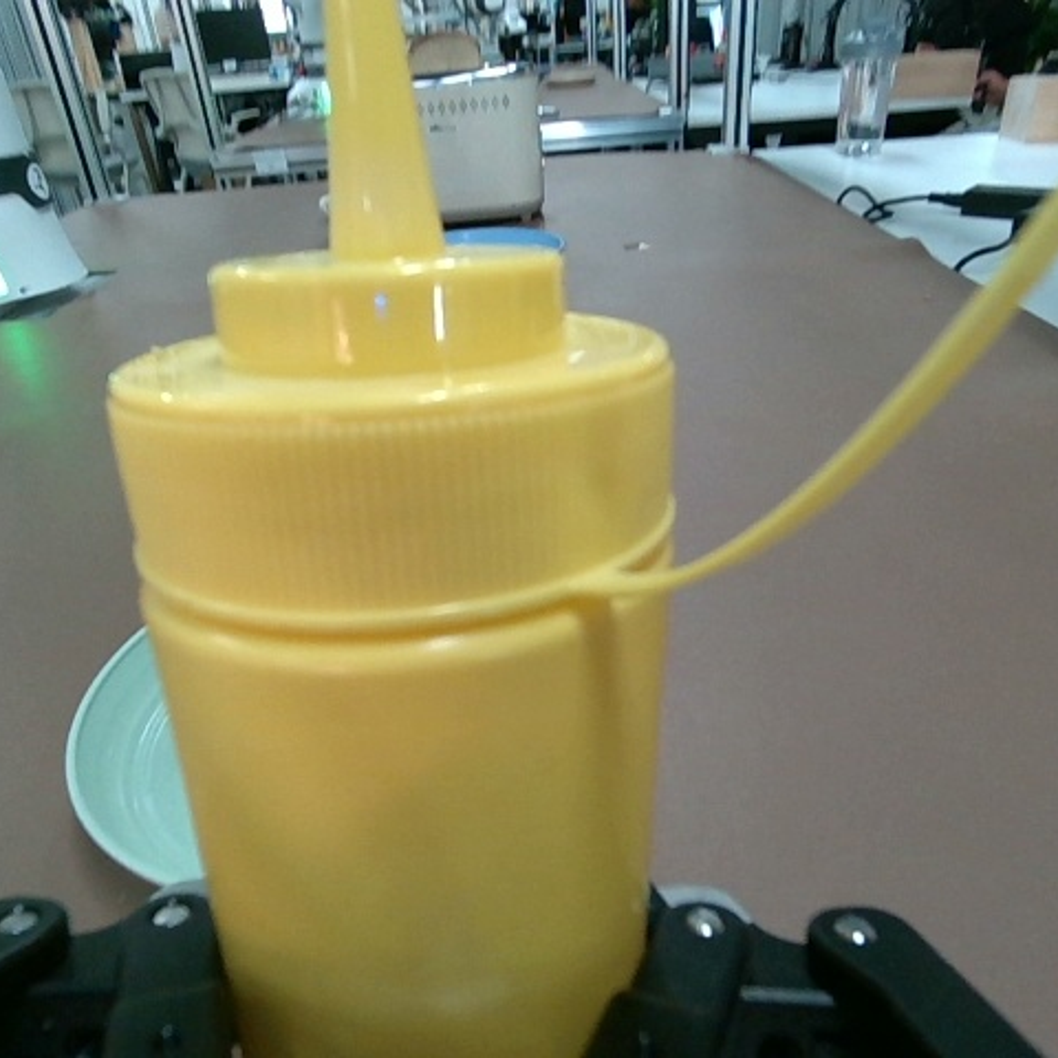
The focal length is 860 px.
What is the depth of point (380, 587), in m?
0.075
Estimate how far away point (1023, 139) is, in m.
1.416
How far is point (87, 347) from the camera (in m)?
0.797
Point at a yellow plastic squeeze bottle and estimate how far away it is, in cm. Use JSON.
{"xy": [380, 474], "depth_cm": 7.1}
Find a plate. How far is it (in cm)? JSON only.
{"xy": [122, 754], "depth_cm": 31.2}
